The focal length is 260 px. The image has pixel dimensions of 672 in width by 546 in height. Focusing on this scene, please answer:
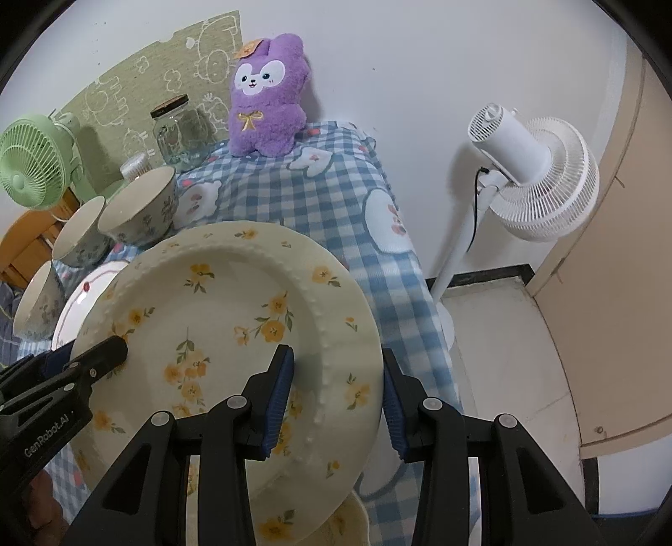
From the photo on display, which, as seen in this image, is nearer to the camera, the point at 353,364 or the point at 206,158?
the point at 353,364

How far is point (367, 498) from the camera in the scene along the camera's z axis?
125 mm

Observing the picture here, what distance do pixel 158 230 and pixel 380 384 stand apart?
294 mm

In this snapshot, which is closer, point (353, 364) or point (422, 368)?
point (353, 364)

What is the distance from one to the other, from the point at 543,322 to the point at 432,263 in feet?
2.191

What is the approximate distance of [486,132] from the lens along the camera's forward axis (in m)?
0.319

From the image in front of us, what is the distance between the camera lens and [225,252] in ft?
0.499

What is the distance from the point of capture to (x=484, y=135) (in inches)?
12.73

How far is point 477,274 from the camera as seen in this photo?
998 millimetres

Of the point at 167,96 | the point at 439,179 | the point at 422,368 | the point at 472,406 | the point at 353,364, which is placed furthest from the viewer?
the point at 472,406

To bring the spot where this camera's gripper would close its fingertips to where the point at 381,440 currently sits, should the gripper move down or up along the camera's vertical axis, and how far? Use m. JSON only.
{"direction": "down", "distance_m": 0.063}

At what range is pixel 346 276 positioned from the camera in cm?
13.1

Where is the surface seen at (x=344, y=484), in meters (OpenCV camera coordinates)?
(0.004, 0.076, 0.079)

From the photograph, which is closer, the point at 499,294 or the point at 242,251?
the point at 242,251

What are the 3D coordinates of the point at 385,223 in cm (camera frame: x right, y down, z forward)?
(5.2, -6.7, 25.6)

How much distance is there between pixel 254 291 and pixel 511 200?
50.0 cm

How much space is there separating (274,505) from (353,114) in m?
0.563

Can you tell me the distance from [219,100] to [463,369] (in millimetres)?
1095

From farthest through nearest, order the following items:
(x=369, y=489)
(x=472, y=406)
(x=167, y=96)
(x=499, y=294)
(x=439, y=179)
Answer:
(x=499, y=294) > (x=472, y=406) > (x=439, y=179) > (x=167, y=96) > (x=369, y=489)

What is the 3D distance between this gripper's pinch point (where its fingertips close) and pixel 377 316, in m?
0.079

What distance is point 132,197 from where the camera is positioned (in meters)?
0.264

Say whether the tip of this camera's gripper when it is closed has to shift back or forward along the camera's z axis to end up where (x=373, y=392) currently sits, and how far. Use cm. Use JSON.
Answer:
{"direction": "back", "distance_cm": 3.1}

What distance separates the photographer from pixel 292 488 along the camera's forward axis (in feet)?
0.258

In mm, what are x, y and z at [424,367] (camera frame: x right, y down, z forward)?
(65, 57, 173)

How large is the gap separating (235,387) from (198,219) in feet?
0.812

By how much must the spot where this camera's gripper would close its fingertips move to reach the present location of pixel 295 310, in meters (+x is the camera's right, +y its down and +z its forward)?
(-0.021, -0.025, 0.004)

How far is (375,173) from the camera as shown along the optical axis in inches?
12.17
